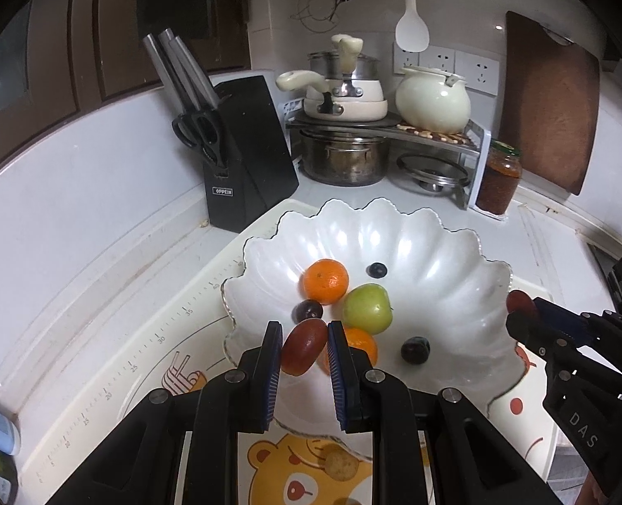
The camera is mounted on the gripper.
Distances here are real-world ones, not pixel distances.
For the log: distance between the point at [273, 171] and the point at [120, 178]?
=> about 24.2 centimetres
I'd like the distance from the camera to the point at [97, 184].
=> about 24.1 centimetres
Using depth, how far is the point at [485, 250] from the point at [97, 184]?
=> about 58.6 centimetres
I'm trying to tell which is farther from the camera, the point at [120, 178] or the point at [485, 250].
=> the point at [485, 250]
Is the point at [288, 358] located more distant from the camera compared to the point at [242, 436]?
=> no
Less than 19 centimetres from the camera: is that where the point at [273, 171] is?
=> no
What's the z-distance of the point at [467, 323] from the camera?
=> about 22.8 centimetres
